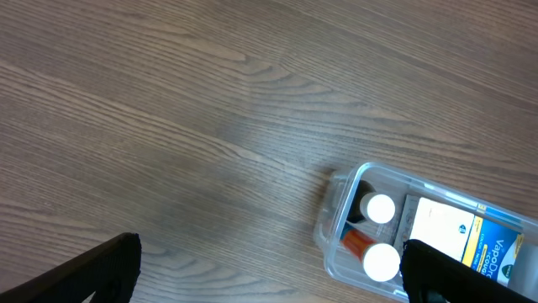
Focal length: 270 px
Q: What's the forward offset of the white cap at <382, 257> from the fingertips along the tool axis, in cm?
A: For the fingertips to be even with the white cap at <382, 257>, the arm must advance 11.0 cm.
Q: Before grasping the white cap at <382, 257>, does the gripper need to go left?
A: no
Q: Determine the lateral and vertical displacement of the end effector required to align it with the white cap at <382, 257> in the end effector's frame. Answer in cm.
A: The alignment correction needed for the white cap at <382, 257> in gripper coordinates is 10.2 cm to the right and 12.2 cm down.
